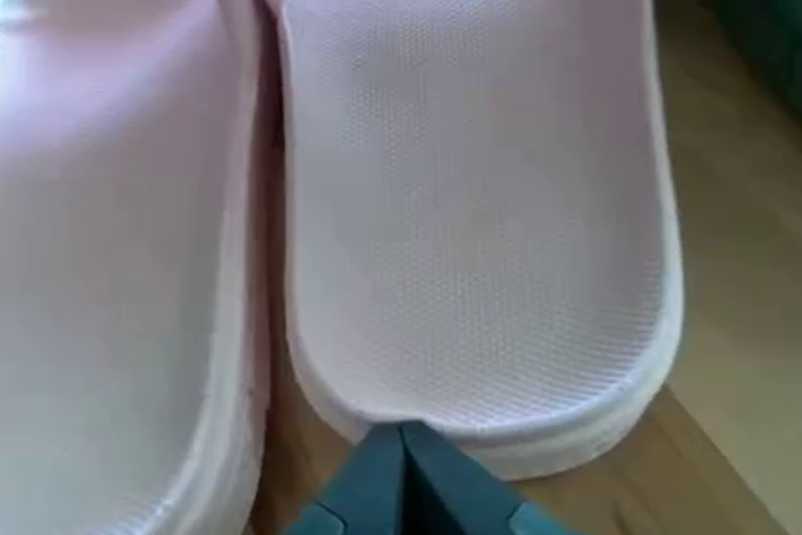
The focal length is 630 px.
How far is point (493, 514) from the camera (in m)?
0.072
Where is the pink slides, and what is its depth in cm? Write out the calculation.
Pixel: (472, 226)
Edges: (289, 240), (678, 229)
Apparent size = sqrt((678 - 289)**2 + (240 - 229)**2) = 389 px
Physical size ~ 7.0 cm
Distance = focal length * physical size / apparent size = 630 * 7.0 / 389 = 11.3 cm
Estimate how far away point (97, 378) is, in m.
0.127
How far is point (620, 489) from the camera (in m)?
0.116
